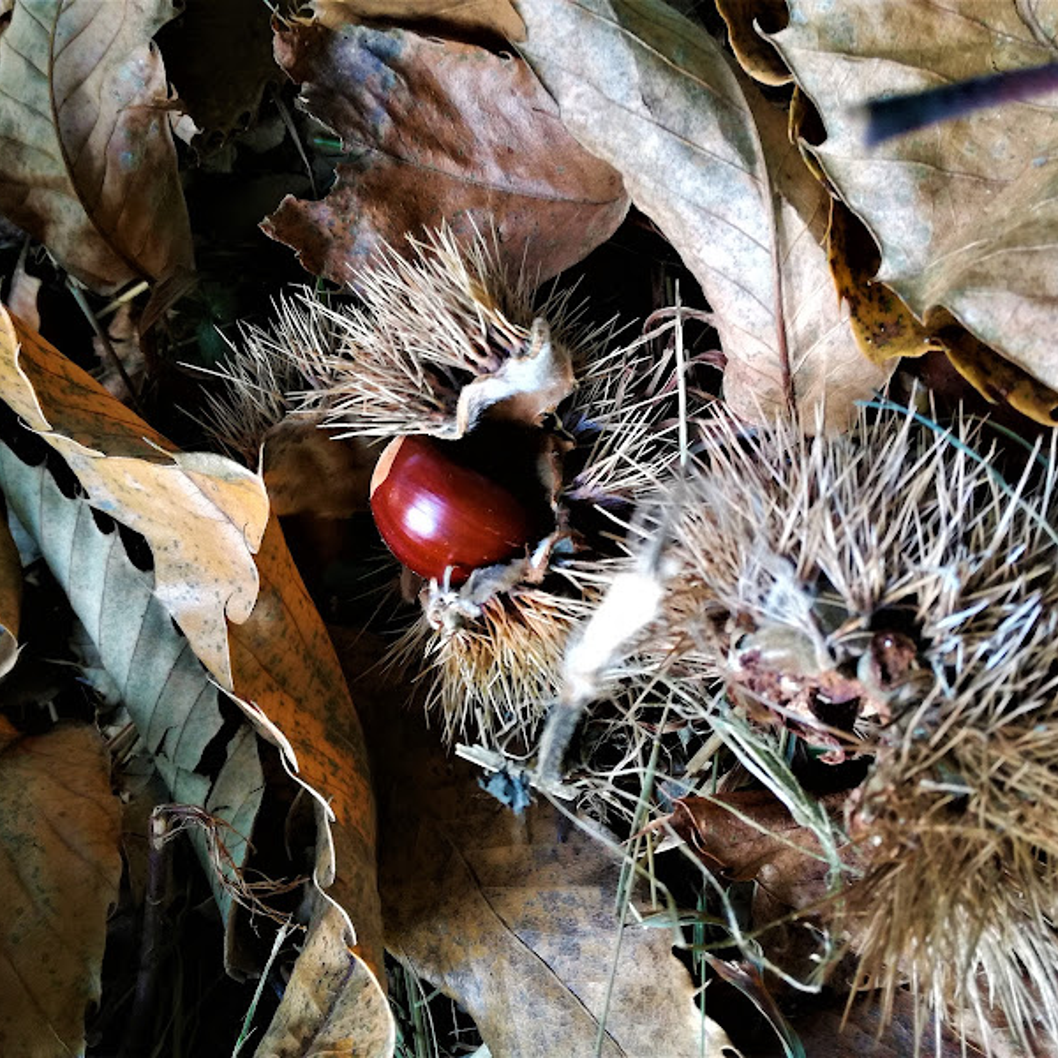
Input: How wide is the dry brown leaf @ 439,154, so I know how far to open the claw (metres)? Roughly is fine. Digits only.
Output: 0.04
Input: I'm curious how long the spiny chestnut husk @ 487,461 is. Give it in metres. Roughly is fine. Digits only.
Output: 0.07
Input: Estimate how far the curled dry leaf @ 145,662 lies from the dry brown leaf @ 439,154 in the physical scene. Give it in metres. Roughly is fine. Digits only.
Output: 0.09
